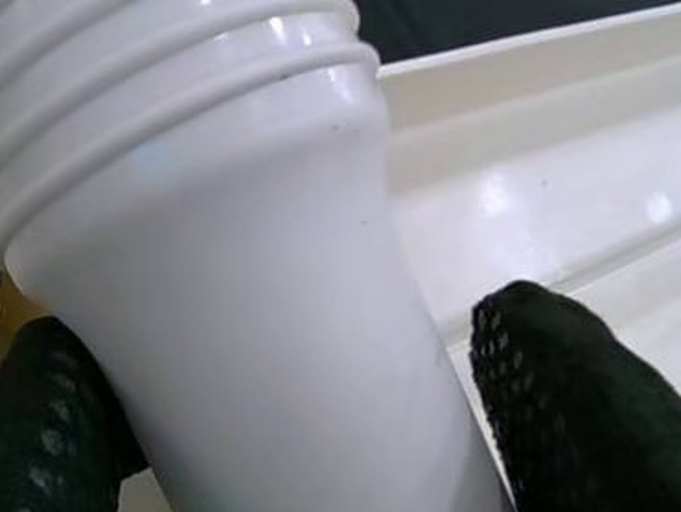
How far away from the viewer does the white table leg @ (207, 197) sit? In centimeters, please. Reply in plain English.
Approximately 6.5 cm.
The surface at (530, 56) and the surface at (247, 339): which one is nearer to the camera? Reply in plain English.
Closer: the surface at (247, 339)
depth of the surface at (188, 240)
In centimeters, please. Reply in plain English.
The depth is 6.6 cm.
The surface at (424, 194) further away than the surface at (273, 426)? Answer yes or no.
Yes.
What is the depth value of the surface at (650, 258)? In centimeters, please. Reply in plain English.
Somewhere near 20.8 cm.
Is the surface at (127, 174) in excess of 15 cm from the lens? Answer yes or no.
No.
